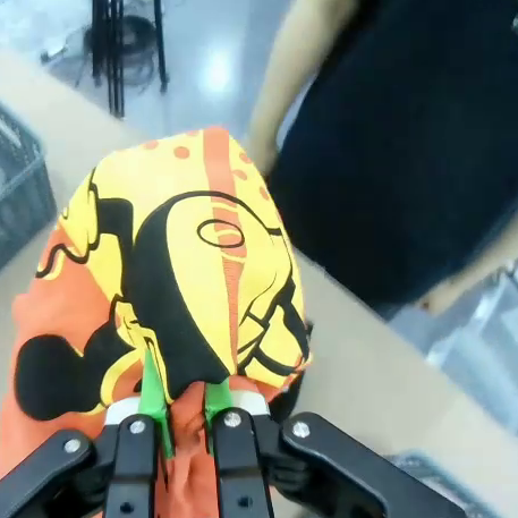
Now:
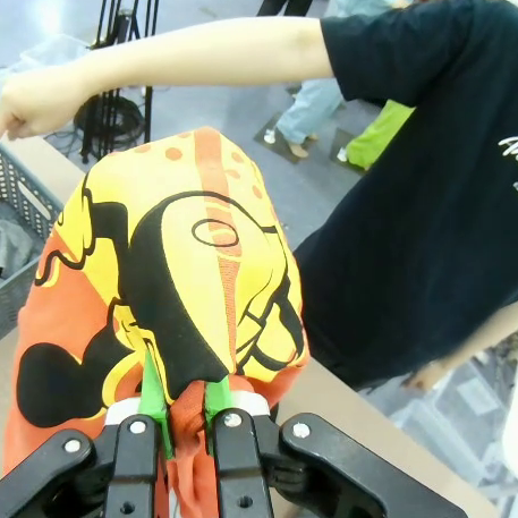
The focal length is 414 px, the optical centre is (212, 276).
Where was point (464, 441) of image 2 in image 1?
[507, 375]
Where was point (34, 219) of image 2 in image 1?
[9, 147]
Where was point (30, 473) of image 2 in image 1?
on the gripper
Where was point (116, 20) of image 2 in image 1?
out of view
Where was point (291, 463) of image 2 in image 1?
on the gripper
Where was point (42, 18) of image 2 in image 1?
out of view
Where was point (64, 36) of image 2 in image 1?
out of view
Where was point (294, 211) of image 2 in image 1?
hidden
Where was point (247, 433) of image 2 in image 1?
on the gripper
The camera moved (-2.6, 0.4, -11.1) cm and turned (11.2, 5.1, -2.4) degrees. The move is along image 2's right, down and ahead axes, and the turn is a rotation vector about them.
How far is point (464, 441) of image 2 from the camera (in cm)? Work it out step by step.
Match in image 1: (507, 375)
Lens distortion: too large to triangulate
Depth ≈ 149.0 cm
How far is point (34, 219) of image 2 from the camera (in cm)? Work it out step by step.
Match in image 1: (9, 147)
Lens distortion: too large to triangulate
Depth ≈ 57.8 cm
